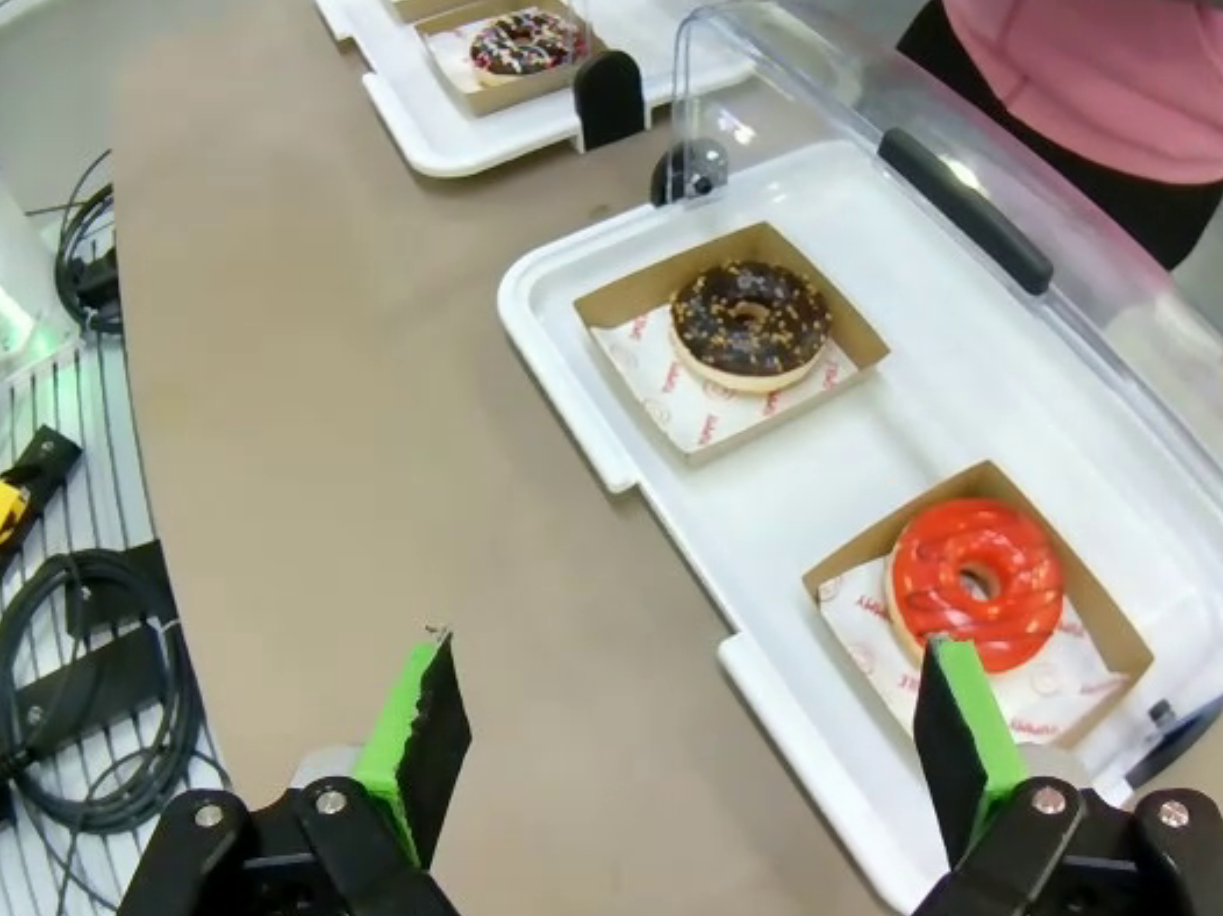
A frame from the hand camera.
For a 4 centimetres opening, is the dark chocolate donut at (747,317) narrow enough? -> Nope
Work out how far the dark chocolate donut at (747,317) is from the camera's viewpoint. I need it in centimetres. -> 49.6
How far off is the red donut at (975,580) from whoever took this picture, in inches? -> 16.4
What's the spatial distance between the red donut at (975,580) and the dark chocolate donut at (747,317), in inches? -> 7.9
